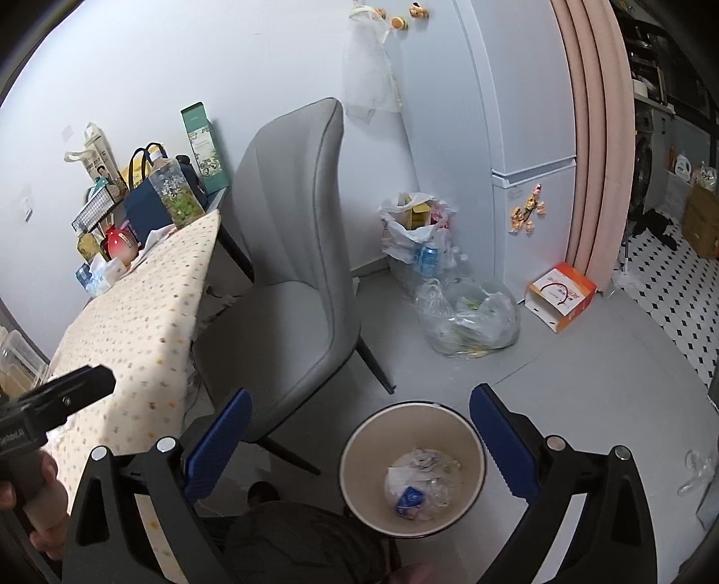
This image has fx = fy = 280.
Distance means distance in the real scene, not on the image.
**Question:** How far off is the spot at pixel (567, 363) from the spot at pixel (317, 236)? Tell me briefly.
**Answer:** Looks like 94.4 centimetres.

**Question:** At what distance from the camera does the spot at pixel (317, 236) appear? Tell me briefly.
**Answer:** 43.4 centimetres or so.

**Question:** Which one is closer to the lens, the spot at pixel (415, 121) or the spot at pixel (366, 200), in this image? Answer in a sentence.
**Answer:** The spot at pixel (415, 121) is closer to the camera.

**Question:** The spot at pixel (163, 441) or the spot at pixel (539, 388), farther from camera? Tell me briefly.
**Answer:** The spot at pixel (539, 388), I'd say.

